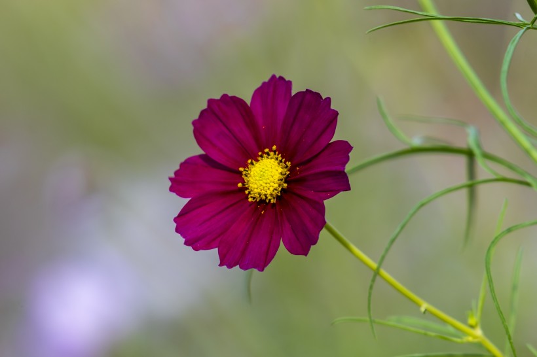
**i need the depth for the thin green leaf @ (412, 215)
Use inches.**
10.0 inches.

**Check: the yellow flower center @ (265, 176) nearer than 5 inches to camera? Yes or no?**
No.

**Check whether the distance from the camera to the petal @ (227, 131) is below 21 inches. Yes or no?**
Yes.

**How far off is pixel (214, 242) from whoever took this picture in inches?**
9.5 inches.

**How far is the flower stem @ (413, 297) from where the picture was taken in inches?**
9.8 inches.

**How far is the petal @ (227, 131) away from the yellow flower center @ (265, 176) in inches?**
0.7 inches.

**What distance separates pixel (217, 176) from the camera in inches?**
10.1 inches.

